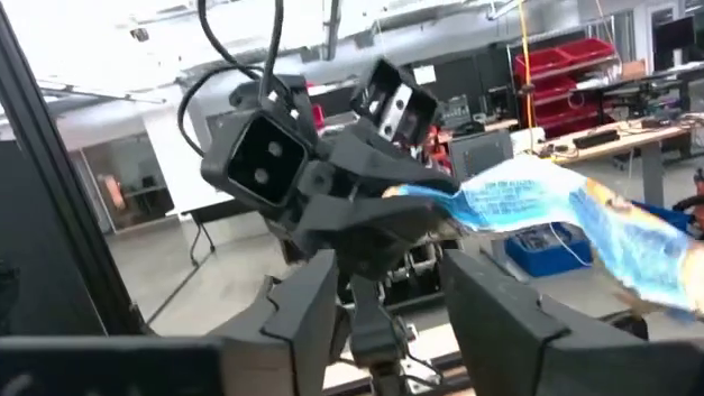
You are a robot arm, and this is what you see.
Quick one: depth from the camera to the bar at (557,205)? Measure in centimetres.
approximately 13.6 cm
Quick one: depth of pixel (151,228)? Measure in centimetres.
approximately 503.1 cm
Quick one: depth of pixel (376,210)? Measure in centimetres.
approximately 16.9 cm
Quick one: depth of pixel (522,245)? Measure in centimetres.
approximately 252.2 cm
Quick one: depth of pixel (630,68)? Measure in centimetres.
approximately 405.2 cm
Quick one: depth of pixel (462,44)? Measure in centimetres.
approximately 479.4 cm
